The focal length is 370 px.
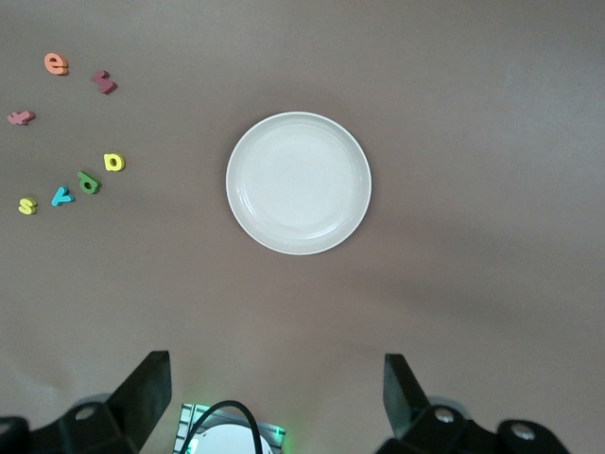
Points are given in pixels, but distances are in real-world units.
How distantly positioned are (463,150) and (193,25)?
1.282ft

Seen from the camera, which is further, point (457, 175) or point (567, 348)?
point (567, 348)

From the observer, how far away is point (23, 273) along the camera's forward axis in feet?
1.968

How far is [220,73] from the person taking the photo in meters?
0.481

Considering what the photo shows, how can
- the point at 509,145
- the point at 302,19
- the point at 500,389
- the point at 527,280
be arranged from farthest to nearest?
the point at 500,389, the point at 527,280, the point at 509,145, the point at 302,19

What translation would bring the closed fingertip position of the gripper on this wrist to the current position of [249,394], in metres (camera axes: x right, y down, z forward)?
(-0.089, 0.237, 0.486)

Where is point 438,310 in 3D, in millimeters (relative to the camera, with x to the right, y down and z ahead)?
(208, 129, 570)

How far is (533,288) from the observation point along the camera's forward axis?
0.548 m

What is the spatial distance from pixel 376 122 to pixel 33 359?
71.8cm

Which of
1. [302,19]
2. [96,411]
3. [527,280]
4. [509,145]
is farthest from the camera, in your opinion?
[527,280]

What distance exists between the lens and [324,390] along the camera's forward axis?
634mm

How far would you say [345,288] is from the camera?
1.868 ft

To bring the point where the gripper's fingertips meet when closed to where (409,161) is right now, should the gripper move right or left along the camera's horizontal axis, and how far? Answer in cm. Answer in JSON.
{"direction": "right", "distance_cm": 15.5}

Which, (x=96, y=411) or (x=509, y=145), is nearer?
(x=96, y=411)

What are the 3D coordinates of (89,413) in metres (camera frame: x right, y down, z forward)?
(-0.063, 0.054, 0.105)

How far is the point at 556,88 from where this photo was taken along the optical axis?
0.460 m

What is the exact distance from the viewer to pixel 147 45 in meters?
0.476

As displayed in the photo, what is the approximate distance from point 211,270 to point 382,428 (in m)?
0.419

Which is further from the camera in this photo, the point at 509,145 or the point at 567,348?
the point at 567,348

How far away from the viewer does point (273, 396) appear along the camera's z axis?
2.121 feet

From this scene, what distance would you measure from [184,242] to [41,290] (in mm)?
275

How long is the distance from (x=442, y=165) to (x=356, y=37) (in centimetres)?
20.3

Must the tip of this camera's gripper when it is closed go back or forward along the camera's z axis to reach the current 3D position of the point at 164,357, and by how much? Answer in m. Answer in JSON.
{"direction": "back", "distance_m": 0.023}

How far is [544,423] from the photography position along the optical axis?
0.624 meters

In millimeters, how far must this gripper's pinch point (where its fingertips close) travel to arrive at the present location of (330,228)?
375

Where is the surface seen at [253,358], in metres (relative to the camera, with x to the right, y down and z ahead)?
(-0.087, 0.223, 0.624)

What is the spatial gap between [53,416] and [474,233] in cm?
82.7
